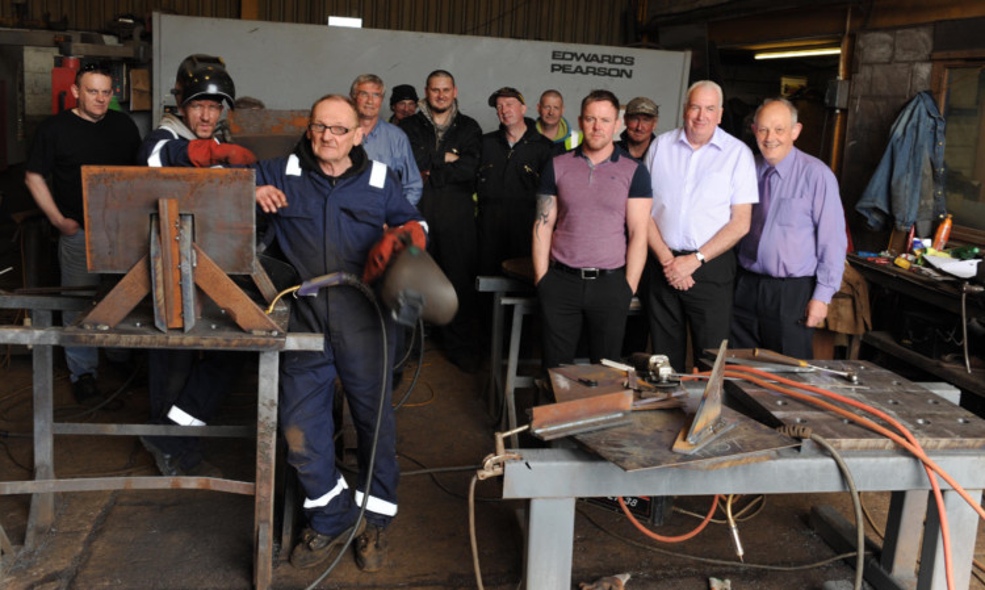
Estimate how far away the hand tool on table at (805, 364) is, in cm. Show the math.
Endpoints: (752, 352), (858, 378)
True size: about 33.7 cm
Apparent size = sqrt((858 - 752)^2 + (378 - 352)^2) = 109 px
Focal length: about 840 px
Depth = focal length * true size / apparent size = 840 * 33.7 / 109 = 259.7 cm
